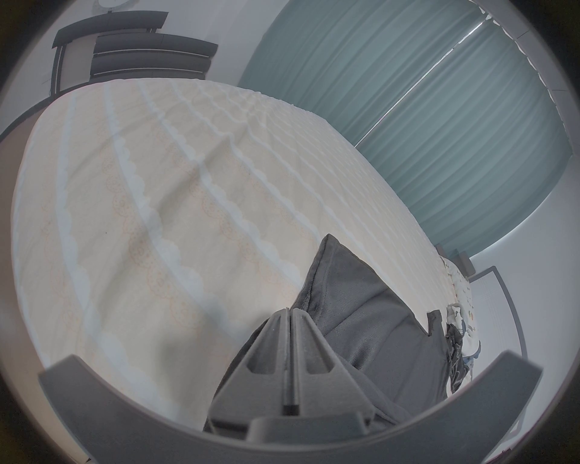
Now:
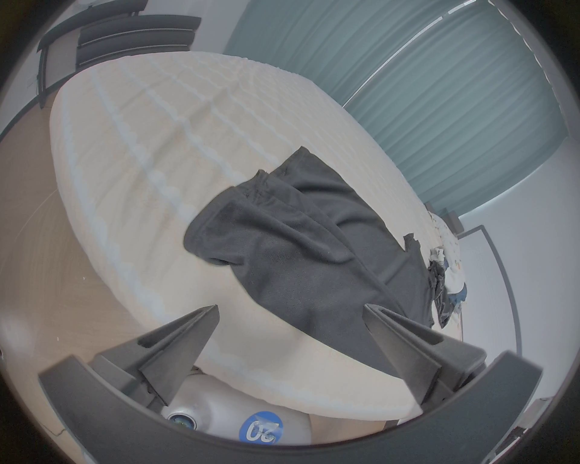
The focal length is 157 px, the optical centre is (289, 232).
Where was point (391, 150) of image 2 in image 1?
[403, 191]
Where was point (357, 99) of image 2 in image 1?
[371, 138]
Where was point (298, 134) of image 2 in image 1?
[322, 207]
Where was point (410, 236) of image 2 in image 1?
[435, 314]
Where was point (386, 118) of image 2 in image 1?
[399, 158]
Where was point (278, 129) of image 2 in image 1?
[297, 205]
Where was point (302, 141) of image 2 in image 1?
[328, 219]
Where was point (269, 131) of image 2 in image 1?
[286, 213]
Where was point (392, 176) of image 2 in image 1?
[411, 229]
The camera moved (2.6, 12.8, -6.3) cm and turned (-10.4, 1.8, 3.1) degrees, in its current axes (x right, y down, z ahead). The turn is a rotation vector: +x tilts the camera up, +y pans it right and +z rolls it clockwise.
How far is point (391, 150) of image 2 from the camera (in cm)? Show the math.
Match in image 1: (403, 191)
Lens distortion: too large to triangulate
Estimated depth ≈ 125.9 cm
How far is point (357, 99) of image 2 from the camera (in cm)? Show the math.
Match in image 1: (371, 138)
Lens distortion: too large to triangulate
Estimated depth ≈ 110.7 cm
